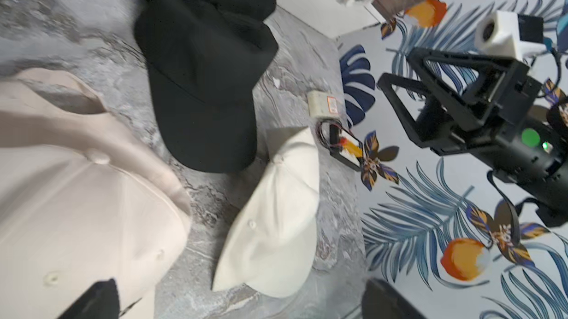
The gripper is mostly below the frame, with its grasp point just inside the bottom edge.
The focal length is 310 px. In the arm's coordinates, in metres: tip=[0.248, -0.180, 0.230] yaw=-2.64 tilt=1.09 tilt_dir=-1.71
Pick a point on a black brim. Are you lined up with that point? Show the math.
Black brim: pixel (208, 134)
Going straight down, the gripper lands at: (74, 270)
Error right in the picture ≈ 0.167 m
Error up in the picture ≈ 0.128 m
Picture right, in the arm's axes = (cos(yaw), sin(yaw)) = (cos(-2.64), sin(-2.64)) = (-0.877, -0.481)
Picture up, in the arm's axes = (-sin(yaw), cos(yaw)) = (0.481, -0.877)
Move = error right × picture right + error up × picture up = 0.167 × (-0.877, -0.481) + 0.128 × (0.481, -0.877) = (-0.085, -0.193) m
Goal = tip + move = (0.248, -0.180) + (-0.085, -0.193) = (0.163, -0.373) m
Length of the move = √((-0.085)² + (-0.193)²) = 0.211 m
Lined up (within 0.02 m)? 0.211 ≥ 0.02, so no
